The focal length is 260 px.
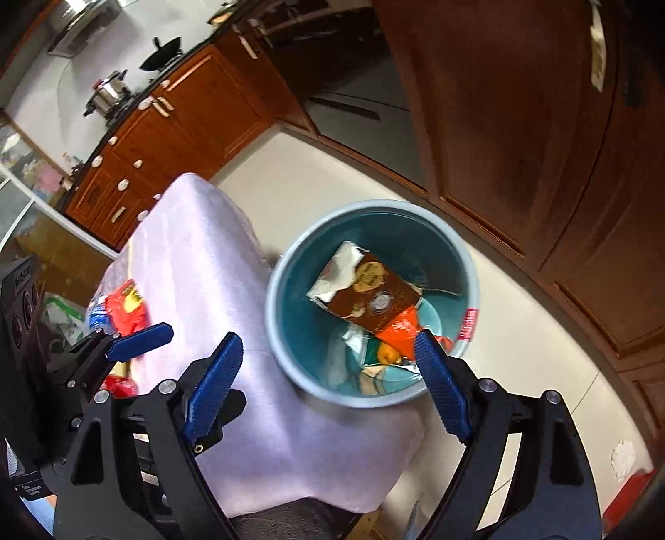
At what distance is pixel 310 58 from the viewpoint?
0.503 m

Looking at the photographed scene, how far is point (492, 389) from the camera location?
0.212ft

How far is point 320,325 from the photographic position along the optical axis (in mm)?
384

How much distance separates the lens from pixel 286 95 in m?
0.851

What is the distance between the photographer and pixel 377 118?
0.544 meters

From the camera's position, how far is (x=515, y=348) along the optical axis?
1.578ft

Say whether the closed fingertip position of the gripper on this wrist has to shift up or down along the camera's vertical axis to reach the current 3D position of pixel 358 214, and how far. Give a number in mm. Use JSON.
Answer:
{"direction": "up", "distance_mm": 103}

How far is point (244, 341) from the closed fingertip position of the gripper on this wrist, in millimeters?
137

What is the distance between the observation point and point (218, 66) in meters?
0.887

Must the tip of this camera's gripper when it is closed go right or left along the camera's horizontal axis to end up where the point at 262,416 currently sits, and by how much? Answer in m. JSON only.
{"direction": "left", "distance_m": 0.057}

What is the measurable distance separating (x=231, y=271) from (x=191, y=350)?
111 mm

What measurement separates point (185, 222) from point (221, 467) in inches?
14.19

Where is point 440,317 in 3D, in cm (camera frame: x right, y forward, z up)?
(19.8, 42.3, -8.7)

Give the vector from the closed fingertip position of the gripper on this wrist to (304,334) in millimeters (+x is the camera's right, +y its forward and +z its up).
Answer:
(-35, 205, -51)

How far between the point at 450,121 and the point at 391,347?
0.409 meters

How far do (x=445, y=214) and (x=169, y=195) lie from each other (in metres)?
0.744

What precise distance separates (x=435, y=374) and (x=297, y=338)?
24.4 centimetres

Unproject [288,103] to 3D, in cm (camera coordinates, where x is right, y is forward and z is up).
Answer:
(-17.2, 90.2, 69.2)

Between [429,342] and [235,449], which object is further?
[235,449]

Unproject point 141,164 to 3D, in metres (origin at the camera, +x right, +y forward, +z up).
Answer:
(-0.981, 0.990, 0.545)

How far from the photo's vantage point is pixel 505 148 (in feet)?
0.967

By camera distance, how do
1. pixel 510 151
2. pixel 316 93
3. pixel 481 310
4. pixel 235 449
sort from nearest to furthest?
pixel 235 449, pixel 510 151, pixel 481 310, pixel 316 93

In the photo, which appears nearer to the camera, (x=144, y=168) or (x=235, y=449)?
(x=235, y=449)

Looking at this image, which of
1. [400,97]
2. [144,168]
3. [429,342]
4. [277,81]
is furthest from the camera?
[144,168]

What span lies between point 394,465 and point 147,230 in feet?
1.982

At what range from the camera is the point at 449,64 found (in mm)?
246

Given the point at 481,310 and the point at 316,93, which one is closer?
the point at 481,310
